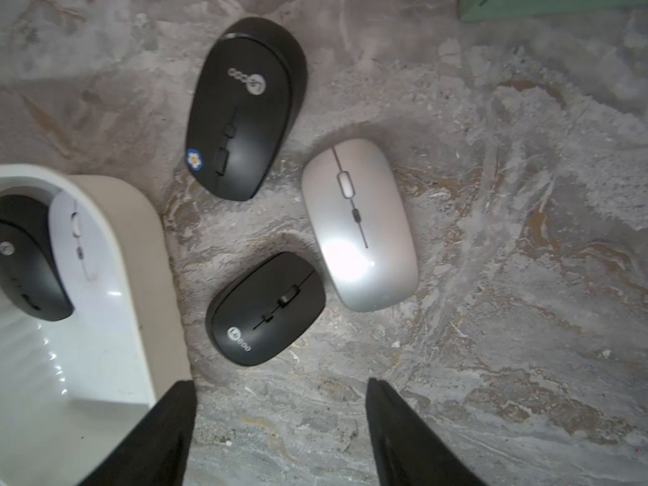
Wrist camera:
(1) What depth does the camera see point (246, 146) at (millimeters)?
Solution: About 155 mm.
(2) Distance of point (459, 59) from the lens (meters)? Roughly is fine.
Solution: About 0.17 m.
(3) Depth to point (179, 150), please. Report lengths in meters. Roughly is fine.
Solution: About 0.18 m.
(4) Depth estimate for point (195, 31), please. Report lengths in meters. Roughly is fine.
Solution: About 0.16 m.
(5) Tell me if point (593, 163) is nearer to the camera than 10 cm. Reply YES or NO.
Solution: NO.
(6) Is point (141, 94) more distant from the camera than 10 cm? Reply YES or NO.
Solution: YES.
